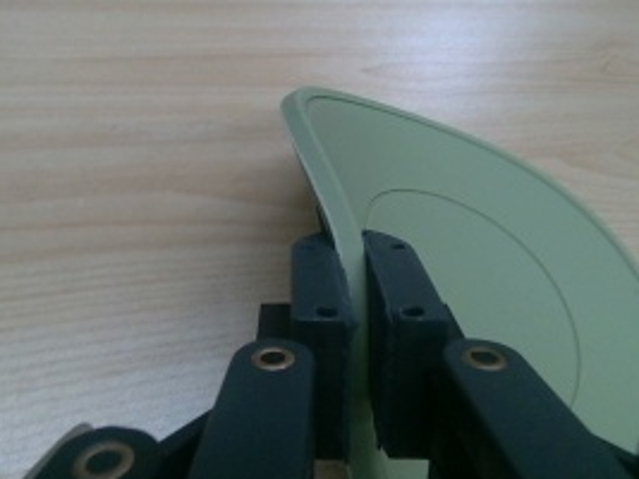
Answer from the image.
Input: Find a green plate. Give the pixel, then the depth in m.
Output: (506, 271), 0.170 metres
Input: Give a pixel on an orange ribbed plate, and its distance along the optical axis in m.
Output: I can't spot any orange ribbed plate.
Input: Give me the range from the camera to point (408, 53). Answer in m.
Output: about 0.237 metres
